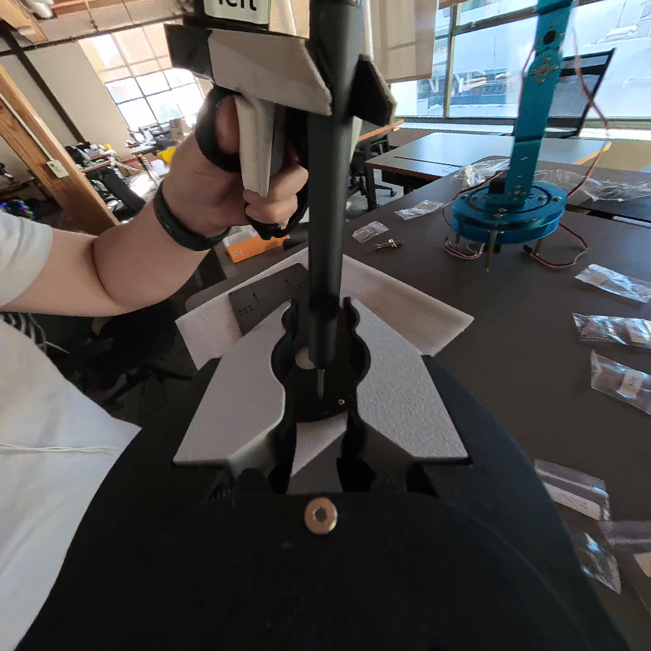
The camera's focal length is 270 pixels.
Input: Tell me how far into the scene the surface at (x=324, y=338) sits, measured from the camera. [metres] Roughly is fine.
Output: 0.15 m
Input: Tell me how far into the scene the screwdriver seen at (x=326, y=211) sits, measured from the camera. [metres] Roughly is fine.
Output: 0.11 m
Input: Tell me how far into the scene the surface at (x=64, y=489) sits, measured from the camera. [metres] Roughly is fine.
Output: 0.21 m
Input: Tell me how far into the scene the surface at (x=596, y=54) sits, measured from the camera. [metres] Roughly is fine.
Output: 1.66 m
Input: Tell me how far into the scene the surface at (x=427, y=612) sits, measured from the camera. [metres] Roughly is fine.
Output: 0.04 m
Input: Tell me how far into the scene the surface at (x=51, y=379) sits, measured from the camera. [metres] Roughly is fine.
Output: 0.25 m
Input: Say how far the surface at (x=109, y=328) is from the screwdriver seen at (x=326, y=211). [metres] Roughly is fine.
Output: 1.86 m
